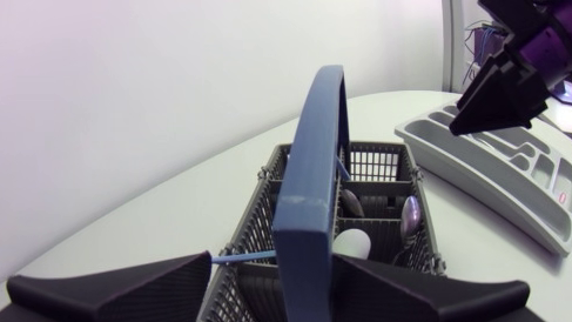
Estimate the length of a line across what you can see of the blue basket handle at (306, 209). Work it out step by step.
True span ≈ 1.6 cm
Edges: (277, 207), (333, 212)
Apparent span = √((333 - 277)² + (212 - 207)²) = 56 px
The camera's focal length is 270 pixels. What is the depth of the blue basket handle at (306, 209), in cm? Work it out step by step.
Distance = focal length · true span / apparent span = 270 · 1.6 / 56 = 7.7 cm
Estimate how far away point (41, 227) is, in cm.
40.9
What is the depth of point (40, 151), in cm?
36.0
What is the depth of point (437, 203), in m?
0.332
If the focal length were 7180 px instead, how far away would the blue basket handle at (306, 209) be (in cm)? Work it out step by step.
Distance = focal length · true span / apparent span = 7180 · 1.6 / 56 = 205.1 cm
